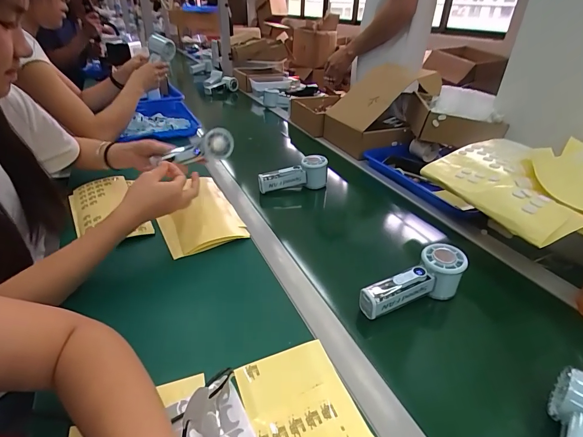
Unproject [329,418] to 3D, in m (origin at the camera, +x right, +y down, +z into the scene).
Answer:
(0.037, 0.193, 0.326)

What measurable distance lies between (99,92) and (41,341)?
102.9 cm

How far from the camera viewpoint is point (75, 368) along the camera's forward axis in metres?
0.270

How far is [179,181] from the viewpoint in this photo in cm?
53.7

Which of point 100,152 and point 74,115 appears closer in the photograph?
point 100,152

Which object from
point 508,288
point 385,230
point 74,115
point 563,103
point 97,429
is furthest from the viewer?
point 385,230

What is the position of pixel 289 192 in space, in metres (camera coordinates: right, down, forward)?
(-0.005, -0.057, 0.753)

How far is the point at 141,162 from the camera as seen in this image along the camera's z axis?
639mm

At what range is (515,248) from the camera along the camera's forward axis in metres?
0.578

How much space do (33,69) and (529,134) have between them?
1110 millimetres

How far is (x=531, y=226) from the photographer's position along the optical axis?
1.531 feet

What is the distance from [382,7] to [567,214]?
92.6 cm

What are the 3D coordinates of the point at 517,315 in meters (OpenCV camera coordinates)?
(0.395, 0.169, 0.591)

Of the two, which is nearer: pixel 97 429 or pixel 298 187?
pixel 97 429

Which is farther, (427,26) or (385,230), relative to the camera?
(385,230)

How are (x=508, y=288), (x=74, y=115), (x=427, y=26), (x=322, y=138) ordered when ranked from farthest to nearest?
1. (x=427, y=26)
2. (x=322, y=138)
3. (x=74, y=115)
4. (x=508, y=288)

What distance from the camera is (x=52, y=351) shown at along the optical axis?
275 mm

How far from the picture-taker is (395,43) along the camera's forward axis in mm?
1215

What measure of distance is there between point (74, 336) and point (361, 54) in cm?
130.7

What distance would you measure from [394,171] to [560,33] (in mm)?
390

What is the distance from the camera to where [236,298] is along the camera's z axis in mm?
587

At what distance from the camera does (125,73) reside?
3.430ft

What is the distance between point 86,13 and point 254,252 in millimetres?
1599
